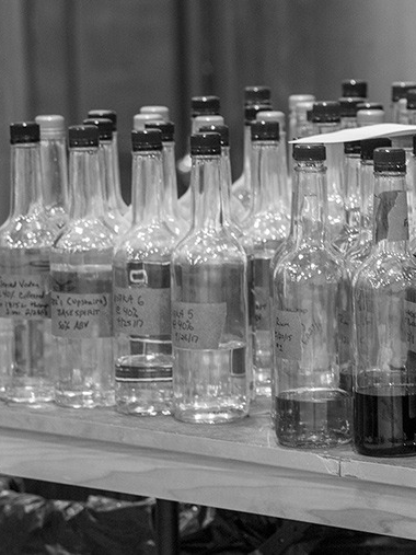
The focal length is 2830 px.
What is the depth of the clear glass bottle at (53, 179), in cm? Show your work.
Opposite edges: (48, 114), (59, 230)
Real size ≈ 12.4 cm
Apparent size = √((59 − 48)² + (230 − 114)²) = 117 px
Distance = focal length × real size / apparent size = 2830 × 12.4 / 117 = 299.9 cm
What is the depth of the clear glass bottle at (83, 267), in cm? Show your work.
Opposite edges: (85, 124), (81, 407)
Real size ≈ 29.3 cm
Apparent size = √((85 − 81)² + (407 − 124)²) = 283 px
Distance = focal length × real size / apparent size = 2830 × 29.3 / 283 = 293.0 cm
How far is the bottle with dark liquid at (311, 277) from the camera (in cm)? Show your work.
Opposite edges: (311, 144), (311, 449)
Real size ≈ 29.7 cm
Apparent size = 449 − 144 = 305 px
Distance = focal length × real size / apparent size = 2830 × 29.7 / 305 = 275.6 cm
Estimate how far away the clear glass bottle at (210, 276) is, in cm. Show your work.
Opposite edges: (210, 132), (208, 423)
Real size ≈ 29.2 cm
Apparent size = √((210 − 208)² + (423 − 132)²) = 291 px
Distance = focal length × real size / apparent size = 2830 × 29.2 / 291 = 284.0 cm
